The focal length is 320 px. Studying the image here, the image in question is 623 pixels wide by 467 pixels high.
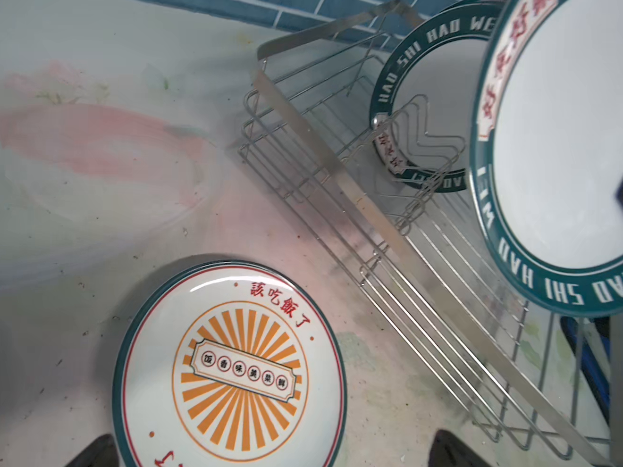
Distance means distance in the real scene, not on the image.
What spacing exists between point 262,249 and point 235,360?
102mm

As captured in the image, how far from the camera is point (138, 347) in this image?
204 mm

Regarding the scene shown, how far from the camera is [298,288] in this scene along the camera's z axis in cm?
28.3

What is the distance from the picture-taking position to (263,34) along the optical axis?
0.460m

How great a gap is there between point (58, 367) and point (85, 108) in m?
0.212

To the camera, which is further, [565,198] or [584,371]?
[584,371]

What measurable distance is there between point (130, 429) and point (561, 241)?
27.8cm

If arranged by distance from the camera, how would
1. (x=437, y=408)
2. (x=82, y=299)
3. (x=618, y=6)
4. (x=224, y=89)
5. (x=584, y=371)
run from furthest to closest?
1. (x=584, y=371)
2. (x=224, y=89)
3. (x=437, y=408)
4. (x=82, y=299)
5. (x=618, y=6)

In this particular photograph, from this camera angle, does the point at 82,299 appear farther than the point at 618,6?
Yes

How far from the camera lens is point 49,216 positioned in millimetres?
220

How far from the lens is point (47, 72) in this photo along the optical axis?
0.271 metres

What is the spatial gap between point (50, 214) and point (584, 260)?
34.9cm

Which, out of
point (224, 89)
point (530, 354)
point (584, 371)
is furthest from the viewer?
point (584, 371)

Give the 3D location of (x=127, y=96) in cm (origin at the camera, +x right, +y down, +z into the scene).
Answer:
(-18.2, -12.4, 30.2)

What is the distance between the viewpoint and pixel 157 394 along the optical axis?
0.673 feet

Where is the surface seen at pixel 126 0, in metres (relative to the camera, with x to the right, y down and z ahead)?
(-0.209, -0.243, 0.356)

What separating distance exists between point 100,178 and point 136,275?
3.45 inches

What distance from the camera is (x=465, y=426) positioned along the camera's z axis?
0.340 metres

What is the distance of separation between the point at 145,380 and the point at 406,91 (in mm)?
384

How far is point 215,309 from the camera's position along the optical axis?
25.2cm

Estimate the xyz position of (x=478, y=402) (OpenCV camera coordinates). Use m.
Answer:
(0.183, 0.177, 0.365)

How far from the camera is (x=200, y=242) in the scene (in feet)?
0.899

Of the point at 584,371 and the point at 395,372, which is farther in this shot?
the point at 584,371
